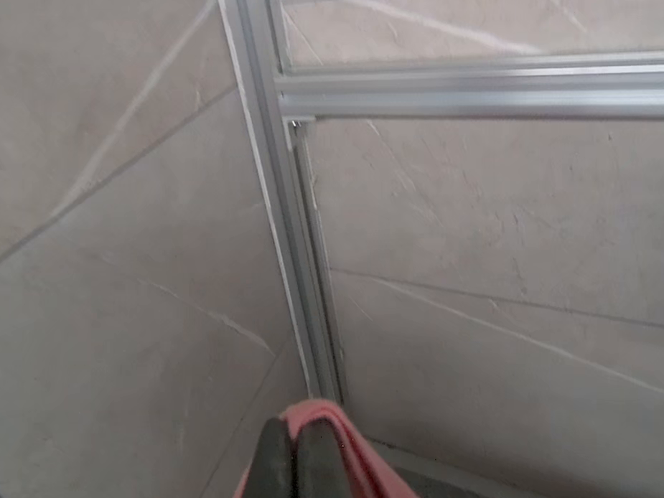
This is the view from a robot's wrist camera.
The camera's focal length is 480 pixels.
Q: Say whether the spot at pixel [255, 466] is located less than 3.9 cm from the camera that shot this. (yes/no)
A: No.
Q: Measure the spot at pixel [255, 466] to the spot at pixel [291, 57], straight line. Measure in centimeters.
A: About 34.3 cm.
Q: The spot at pixel [425, 237] closer than 50 cm to the lens? (yes/no)
A: Yes.
